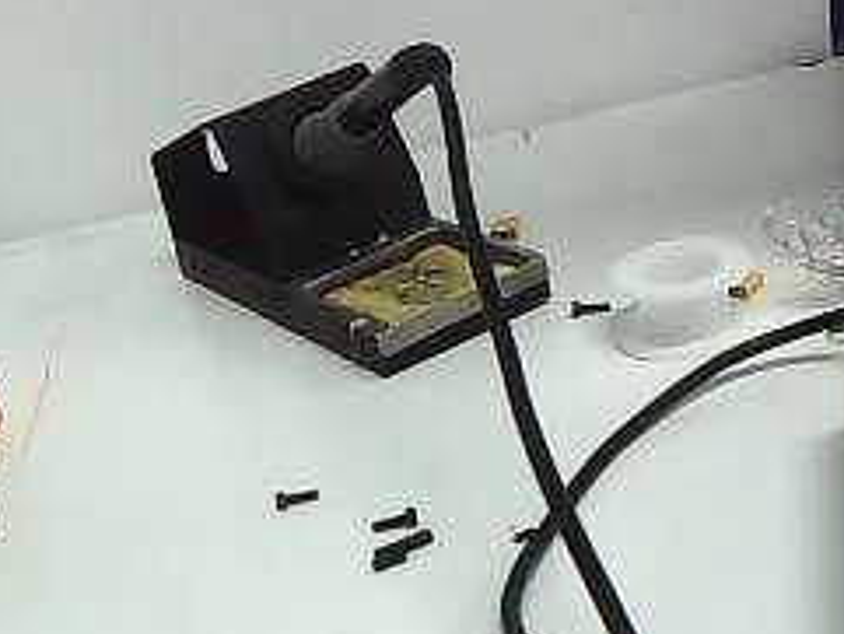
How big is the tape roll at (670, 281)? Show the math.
Actual size ≈ 4.0 cm
Edges: (619, 307), (745, 275)
Size in the image = √((745 - 619)² + (307 - 275)²) = 130 px
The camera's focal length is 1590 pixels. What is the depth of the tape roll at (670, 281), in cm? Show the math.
Depth = focal length · actual size / size in the image = 1590 · 4.0 / 130 = 48.9 cm
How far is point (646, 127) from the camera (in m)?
0.704
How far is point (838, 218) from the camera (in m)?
0.572
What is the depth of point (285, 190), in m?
0.589
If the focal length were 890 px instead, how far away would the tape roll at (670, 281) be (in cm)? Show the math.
Depth = focal length · actual size / size in the image = 890 · 4.0 / 130 = 27.4 cm
